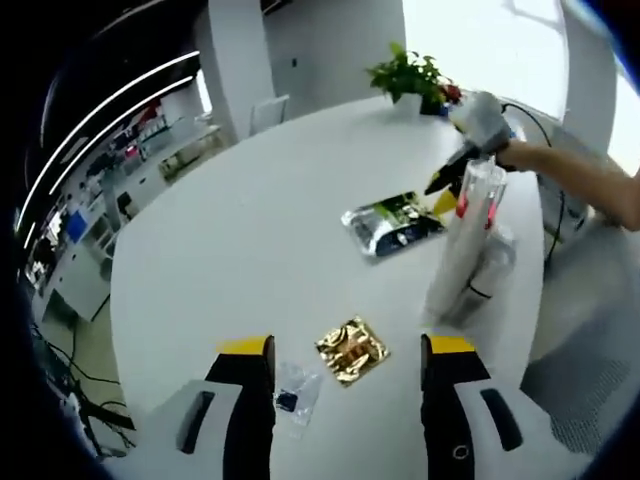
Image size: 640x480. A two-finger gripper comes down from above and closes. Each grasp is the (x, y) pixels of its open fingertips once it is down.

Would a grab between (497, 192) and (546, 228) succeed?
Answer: No

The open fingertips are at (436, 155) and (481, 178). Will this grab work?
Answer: No

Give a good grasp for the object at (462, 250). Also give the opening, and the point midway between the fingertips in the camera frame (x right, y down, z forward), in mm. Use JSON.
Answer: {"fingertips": [[438, 207], [517, 216]], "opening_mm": 82, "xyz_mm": [120, -29, 149]}

